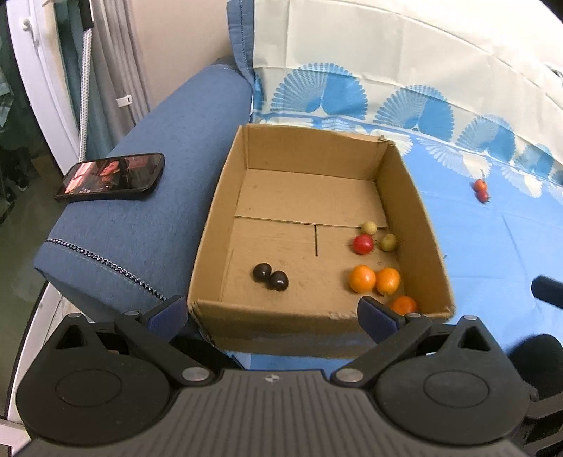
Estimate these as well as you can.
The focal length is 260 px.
<question>Say how much deeper point (289,140) sits than point (355,254).
(1) 31 mm
(2) 59 mm</question>
<answer>(2) 59 mm</answer>
<question>Is the separation between point (336,234) and the camera under 300 mm?
(1) Yes
(2) No</question>
<answer>(2) No</answer>
<question>What distance separates point (199,232) from point (168,254)?
(1) 71 mm
(2) 34 mm</question>
<answer>(1) 71 mm</answer>
<question>Along the viewing direction, how far away is point (168,254)?
(1) 163 mm
(2) 281 mm</question>
<answer>(2) 281 mm</answer>
<question>Depth to point (259,385), please.
(1) 53 mm
(2) 110 mm
(3) 12 mm
(4) 26 mm</question>
<answer>(1) 53 mm</answer>
<question>How distant is point (289,140) from point (259,385)?
(1) 445 mm
(2) 115 mm
(3) 226 mm</question>
<answer>(1) 445 mm</answer>
<question>What's the range from the camera to point (199,232)?
(1) 555 mm
(2) 343 mm</question>
<answer>(2) 343 mm</answer>
